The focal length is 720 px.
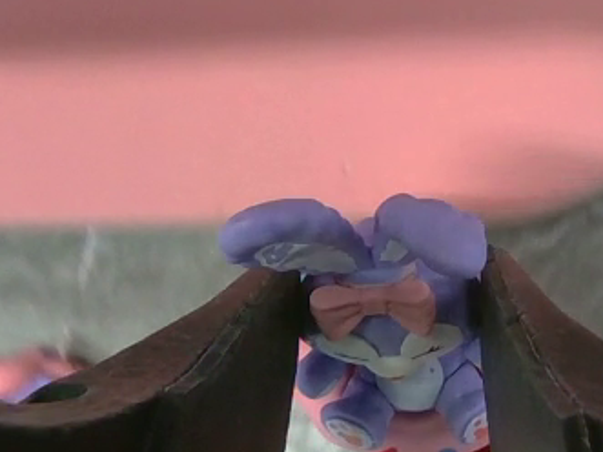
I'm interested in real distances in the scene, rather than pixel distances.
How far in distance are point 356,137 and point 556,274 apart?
7.6 centimetres

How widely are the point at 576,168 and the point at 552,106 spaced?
0.065 feet

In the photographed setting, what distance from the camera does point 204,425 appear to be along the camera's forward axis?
0.084 meters

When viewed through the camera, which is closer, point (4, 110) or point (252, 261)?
point (252, 261)

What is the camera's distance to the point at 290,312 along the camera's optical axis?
132 mm

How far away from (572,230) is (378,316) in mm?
115

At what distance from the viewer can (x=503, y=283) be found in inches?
4.52

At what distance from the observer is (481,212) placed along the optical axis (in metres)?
0.200

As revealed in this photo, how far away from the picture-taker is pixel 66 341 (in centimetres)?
25.5

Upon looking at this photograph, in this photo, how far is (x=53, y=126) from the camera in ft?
0.782

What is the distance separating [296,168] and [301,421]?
7.9 centimetres

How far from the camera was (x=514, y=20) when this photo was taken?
206 millimetres

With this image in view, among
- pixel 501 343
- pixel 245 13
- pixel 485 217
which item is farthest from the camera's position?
pixel 245 13

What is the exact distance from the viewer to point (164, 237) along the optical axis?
253 mm

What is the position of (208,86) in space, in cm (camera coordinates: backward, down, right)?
(-22.7, -4.3, -2.8)

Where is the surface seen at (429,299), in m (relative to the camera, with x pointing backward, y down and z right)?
(-0.125, 0.013, 0.022)

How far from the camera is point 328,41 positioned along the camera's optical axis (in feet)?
0.721

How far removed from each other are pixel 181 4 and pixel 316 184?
0.076 meters

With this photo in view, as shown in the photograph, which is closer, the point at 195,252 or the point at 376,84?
the point at 376,84

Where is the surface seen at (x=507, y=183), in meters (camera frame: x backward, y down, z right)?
(-0.199, -0.012, 0.059)

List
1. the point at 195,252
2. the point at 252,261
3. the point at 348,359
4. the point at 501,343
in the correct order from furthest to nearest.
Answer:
the point at 195,252 > the point at 348,359 > the point at 252,261 > the point at 501,343

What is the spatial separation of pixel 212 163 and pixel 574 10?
119 millimetres

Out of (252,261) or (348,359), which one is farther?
(348,359)
